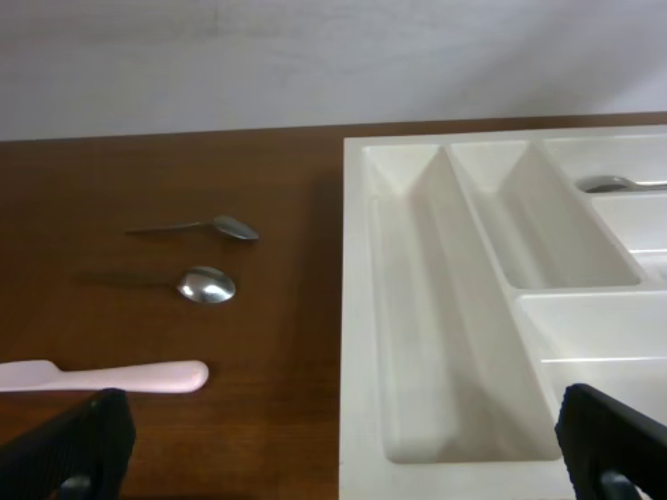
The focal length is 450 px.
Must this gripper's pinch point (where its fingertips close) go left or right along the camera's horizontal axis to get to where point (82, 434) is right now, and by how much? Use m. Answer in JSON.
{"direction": "left", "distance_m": 0.046}

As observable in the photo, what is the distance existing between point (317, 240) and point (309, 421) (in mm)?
169

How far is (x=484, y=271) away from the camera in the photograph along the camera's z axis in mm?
273

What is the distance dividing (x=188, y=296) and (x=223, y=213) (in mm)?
117

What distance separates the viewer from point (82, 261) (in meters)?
0.383

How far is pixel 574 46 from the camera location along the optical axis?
1.679 ft

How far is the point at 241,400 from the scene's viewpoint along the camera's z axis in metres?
0.264

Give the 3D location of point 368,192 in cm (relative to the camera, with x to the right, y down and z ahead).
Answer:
(2.8, -4.4, 34.8)

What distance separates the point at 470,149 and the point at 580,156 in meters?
0.104

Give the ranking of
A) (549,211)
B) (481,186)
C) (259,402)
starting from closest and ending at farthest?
(259,402)
(549,211)
(481,186)

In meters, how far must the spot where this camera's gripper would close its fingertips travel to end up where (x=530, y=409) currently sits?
0.146

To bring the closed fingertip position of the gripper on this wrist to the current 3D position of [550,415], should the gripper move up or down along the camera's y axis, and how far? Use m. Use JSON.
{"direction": "down", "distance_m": 0.036}

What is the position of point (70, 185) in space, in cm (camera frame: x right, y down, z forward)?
(-28.6, -7.0, 49.7)

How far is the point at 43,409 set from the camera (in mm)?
269

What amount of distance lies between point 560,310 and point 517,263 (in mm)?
97

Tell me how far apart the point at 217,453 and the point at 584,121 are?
547 millimetres

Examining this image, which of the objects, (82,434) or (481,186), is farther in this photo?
(481,186)

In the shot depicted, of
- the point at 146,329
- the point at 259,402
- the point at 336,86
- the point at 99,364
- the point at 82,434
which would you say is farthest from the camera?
the point at 336,86

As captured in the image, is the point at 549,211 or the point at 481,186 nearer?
the point at 549,211

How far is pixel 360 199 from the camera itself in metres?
0.328

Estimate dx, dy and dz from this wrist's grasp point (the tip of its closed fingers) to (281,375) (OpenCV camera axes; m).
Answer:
(-0.034, 0.043, 0.181)

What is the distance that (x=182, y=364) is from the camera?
0.927 ft

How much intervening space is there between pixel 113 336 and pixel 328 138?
1.117ft

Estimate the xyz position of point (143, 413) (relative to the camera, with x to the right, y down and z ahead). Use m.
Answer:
(-0.109, 0.094, 0.262)

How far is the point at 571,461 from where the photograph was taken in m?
0.089

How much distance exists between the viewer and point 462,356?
0.907 feet

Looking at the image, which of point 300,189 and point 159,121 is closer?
point 300,189
